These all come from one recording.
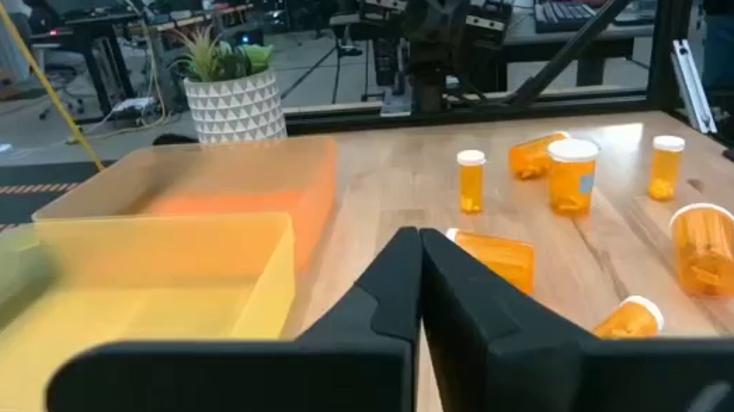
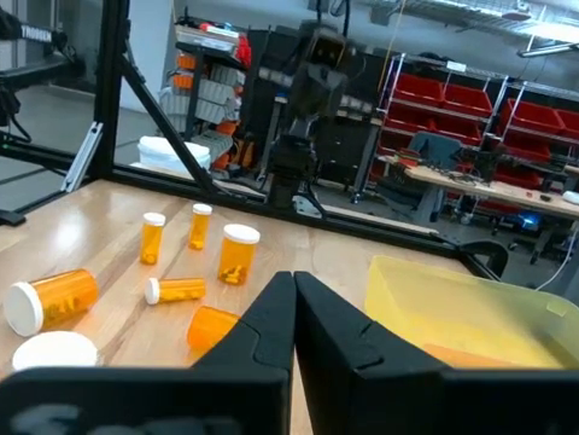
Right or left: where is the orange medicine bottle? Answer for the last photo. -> Left.
